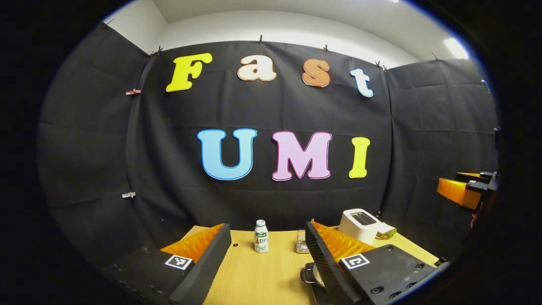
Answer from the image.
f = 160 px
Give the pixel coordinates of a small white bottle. (261, 236)
